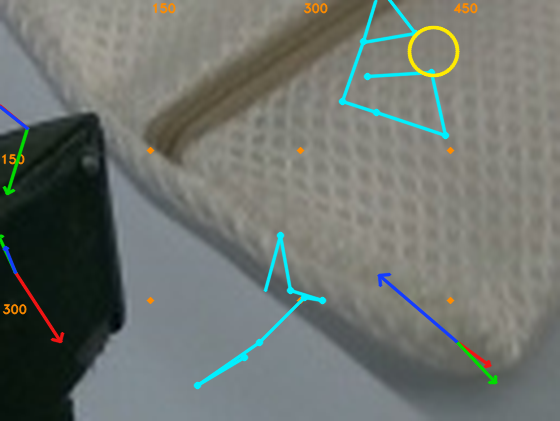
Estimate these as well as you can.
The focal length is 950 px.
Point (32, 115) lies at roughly 0.195 m from the camera.
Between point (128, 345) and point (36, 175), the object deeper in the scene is point (128, 345).
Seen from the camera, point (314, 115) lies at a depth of 0.172 m.
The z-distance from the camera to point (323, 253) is 0.160 m.
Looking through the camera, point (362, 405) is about 0.157 m away.
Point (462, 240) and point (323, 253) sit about 0.023 m from each other.
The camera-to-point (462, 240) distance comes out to 0.156 m.
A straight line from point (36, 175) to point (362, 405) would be 0.087 m long.
